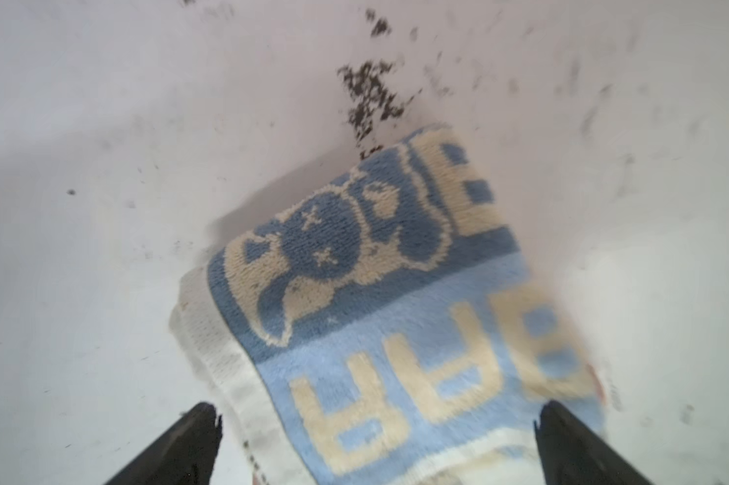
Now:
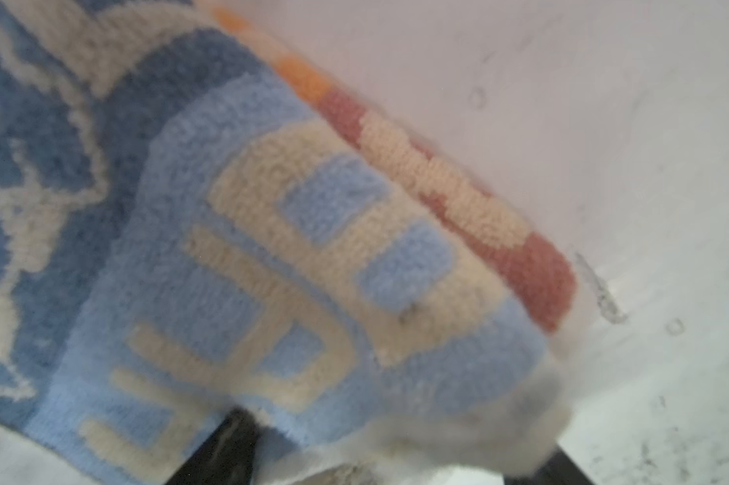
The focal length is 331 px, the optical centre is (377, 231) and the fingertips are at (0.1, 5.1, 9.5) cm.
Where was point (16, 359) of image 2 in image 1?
[302, 321]
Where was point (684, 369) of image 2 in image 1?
[646, 449]
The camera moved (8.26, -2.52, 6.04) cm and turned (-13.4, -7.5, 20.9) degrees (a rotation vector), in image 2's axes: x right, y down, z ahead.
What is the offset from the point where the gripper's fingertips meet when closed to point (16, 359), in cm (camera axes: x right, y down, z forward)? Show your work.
In image 1: (302, 321)
Lens distortion: small
Without the rotation = (302, 321) rotated by (13.4, 7.5, -20.9) degrees = (369, 254)
Shift in x = 369 - 16 = 353 px
Pixels from centre = 369 - 377 = -8 px
Depth = (focal length * move right - pixels from centre * move ahead) / shift = (331 * 8.26 - (-8) * 6.04) / 353 = (2734.06 - (-48.32)) / 353 = 2782.38 / 353 = 7.9 cm
Right of the camera = (x - centre x) * depth / focal length = (16 - 377) * 7.9 / 331 = -8.6 cm
Down from the camera = (y - centre y) * depth / focal length = (359 - 231) * 7.9 / 331 = 3.1 cm
Offset = (right, down, depth) - fingertips = (-8.6, 3.1, 7.9) - (0.1, 5.1, 9.5) = (-8.7, -2.0, -1.6) cm
Would the fingertips close on that exact spot? no
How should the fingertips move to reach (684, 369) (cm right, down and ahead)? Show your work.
In image 1: (646, 449)
Lens distortion: small, but non-square pixels can throw off triangulation
Depth ≈ 7.7 cm
Right of the camera ≈ 7.2 cm
Down from the camera ≈ 3.0 cm
Offset = (right, down, depth) - fingertips = (7.2, 3.0, 7.7) - (0.1, 5.1, 9.5) = (7.1, -2.1, -1.8) cm
Would the fingertips close on that exact spot? no
